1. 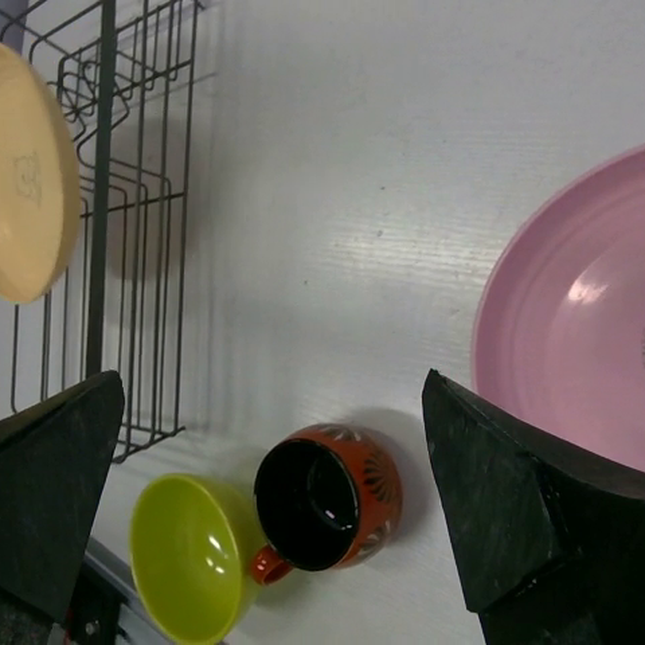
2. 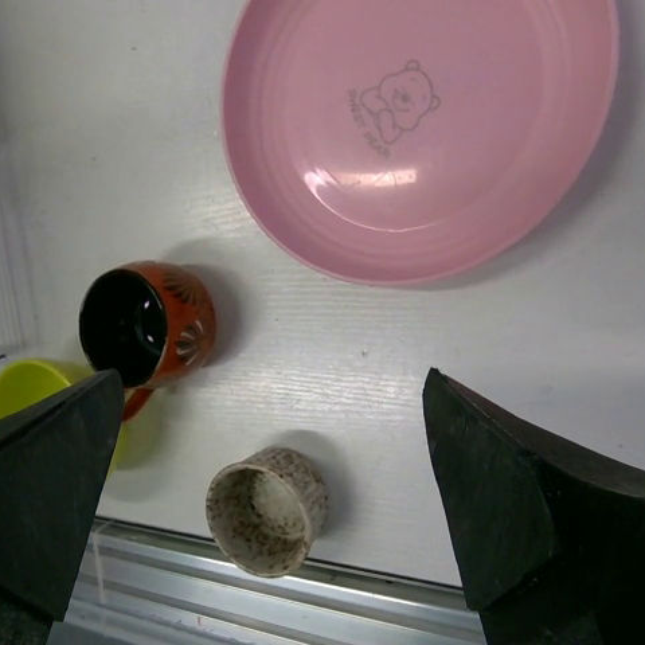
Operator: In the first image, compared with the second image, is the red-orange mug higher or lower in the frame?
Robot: Lower
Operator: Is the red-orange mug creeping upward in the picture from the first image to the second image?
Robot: Yes
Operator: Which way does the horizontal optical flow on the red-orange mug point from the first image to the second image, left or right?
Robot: Left
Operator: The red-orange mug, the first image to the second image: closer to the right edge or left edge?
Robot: Left edge
